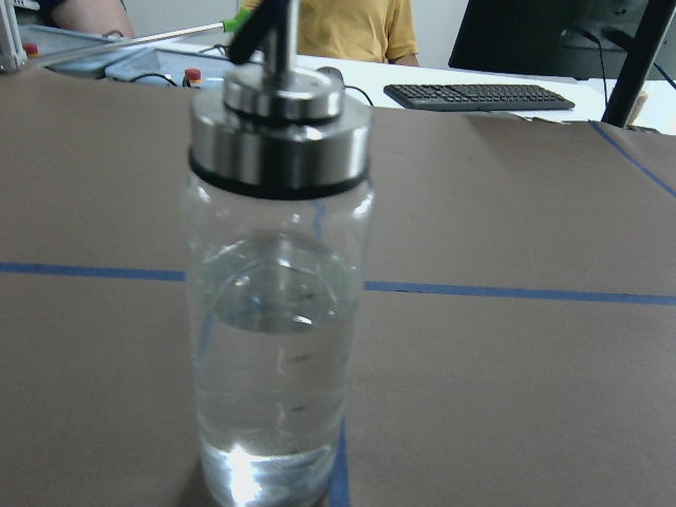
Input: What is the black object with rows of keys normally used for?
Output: It is normally used for typing text and commands into a computer.
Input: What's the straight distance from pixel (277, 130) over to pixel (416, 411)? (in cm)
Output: approximately 19.0 centimeters
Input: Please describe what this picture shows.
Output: The picture shows a clear bottle with a metallic lid, partly filled with clear liquid, standing on a brown surface marked with blue lines, with a keyboard, a monitor and people in the background.
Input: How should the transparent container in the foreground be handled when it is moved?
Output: It should be gripped firmly around its body and kept upright so that it neither falls nor spills.
